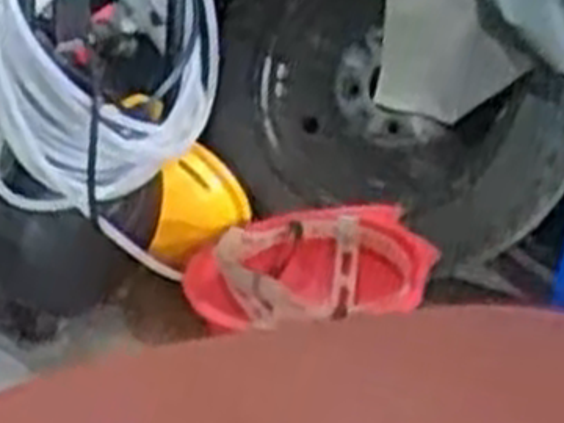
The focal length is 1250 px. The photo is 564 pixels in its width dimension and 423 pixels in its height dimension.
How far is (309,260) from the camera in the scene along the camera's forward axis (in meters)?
1.354

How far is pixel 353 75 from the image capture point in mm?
1490

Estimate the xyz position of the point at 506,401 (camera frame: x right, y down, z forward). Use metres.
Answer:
(0.095, 0.082, 0.577)

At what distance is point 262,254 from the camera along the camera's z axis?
134.7 cm

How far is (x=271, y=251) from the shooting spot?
1.353 m

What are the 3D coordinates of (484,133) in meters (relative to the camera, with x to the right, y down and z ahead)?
(0.216, -0.085, 1.430)

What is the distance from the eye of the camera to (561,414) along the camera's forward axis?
0.578 m

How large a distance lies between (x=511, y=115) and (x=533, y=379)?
83.0 centimetres

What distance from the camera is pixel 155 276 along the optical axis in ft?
4.047

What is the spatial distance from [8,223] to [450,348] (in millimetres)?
624

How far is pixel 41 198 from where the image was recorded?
111.4 cm

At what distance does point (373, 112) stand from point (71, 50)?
46.0cm

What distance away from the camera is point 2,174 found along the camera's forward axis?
43.51 inches

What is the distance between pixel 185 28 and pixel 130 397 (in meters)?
0.745

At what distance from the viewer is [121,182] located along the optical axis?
3.801 feet

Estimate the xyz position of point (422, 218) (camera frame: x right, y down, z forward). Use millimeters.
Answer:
(148, 7, 1418)
